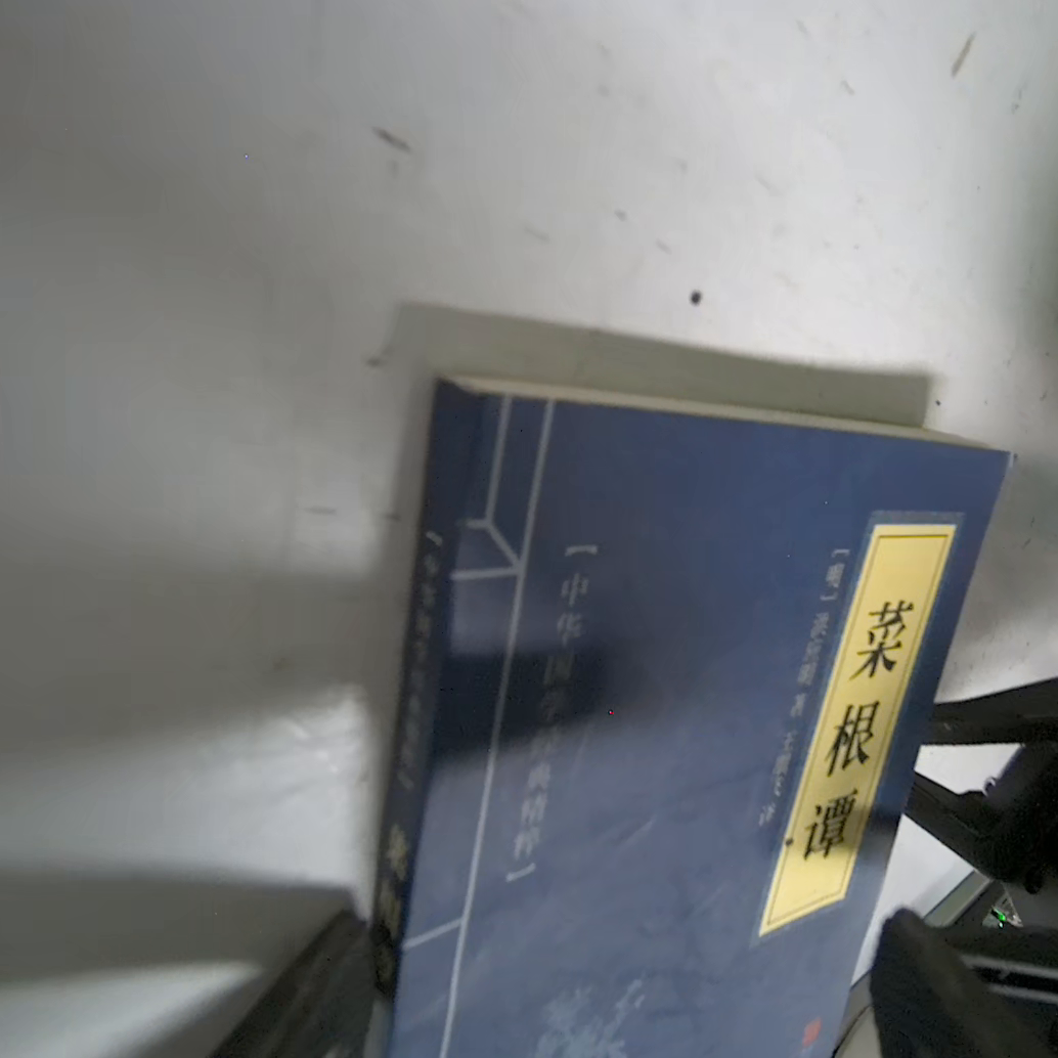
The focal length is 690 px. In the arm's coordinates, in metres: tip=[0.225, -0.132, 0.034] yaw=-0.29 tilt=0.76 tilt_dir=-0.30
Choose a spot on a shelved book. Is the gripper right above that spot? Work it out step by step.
Shelved book: pixel (694, 579)
Where the gripper would land: (555, 889)
Error right in the picture ≈ 0.026 m
Error up in the picture ≈ 0.040 m
Picture right, in the arm's axes = (cos(yaw), sin(yaw)) = (cos(-0.29), sin(-0.29)) = (0.958, -0.286)
Picture up, in the arm's axes = (-sin(yaw), cos(yaw)) = (0.286, 0.958)
Move = error right × picture right + error up × picture up = 0.026 × (0.958, -0.286) + 0.040 × (0.286, 0.958) = (0.036, 0.031) m
New position = tip + move = (0.225, -0.132) + (0.036, 0.031) = (0.261, -0.101) m
Distance to move = √(0.036² + 0.031²) = 0.048 m
Lined up (within 0.02 m)? 0.048 ≥ 0.02, so no
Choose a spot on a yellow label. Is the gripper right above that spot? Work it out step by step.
Yellow label: pixel (905, 562)
Where the gripper would land: (555, 889)
Error right in the picture ≈ 0.080 m
Error up in the picture ≈ 0.026 m
Picture right, in the arm's axes = (cos(yaw), sin(yaw)) = (cos(-0.29), sin(-0.29)) = (0.958, -0.286)
Picture up, in the arm's axes = (-sin(yaw), cos(yaw)) = (0.286, 0.958)
Move = error right × picture right + error up × picture up = 0.080 × (0.958, -0.286) + 0.026 × (0.286, 0.958) = (0.084, 0.002) m
New position = tip + move = (0.225, -0.132) + (0.084, 0.002) = (0.309, -0.130) m
Distance to move = √(0.084² + 0.002²) = 0.084 m
Lined up (within 0.02 m)? 0.084 ≥ 0.02, so no
